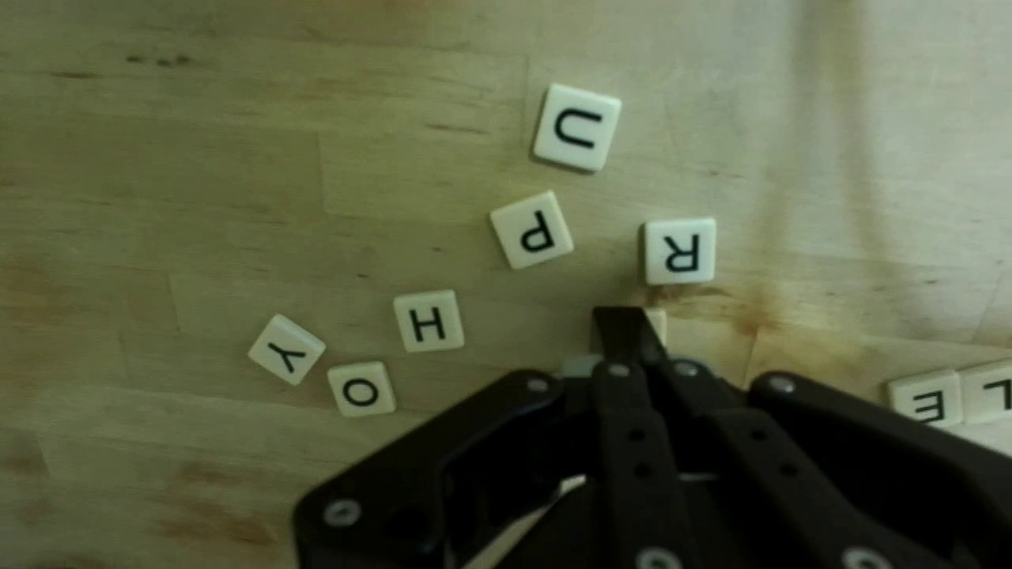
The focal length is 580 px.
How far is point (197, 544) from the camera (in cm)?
23.2
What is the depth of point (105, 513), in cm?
22.9
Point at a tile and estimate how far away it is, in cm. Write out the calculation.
Pixel: (578, 123)
Opposite edges: (566, 165), (586, 91)
Apparent size = √((586 − 566)² + (165 − 91)²) = 77 px
Real size ≈ 1.9 cm
Depth = focal length × real size / apparent size = 580 × 1.9 / 77 = 14.3 cm
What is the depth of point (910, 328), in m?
0.169
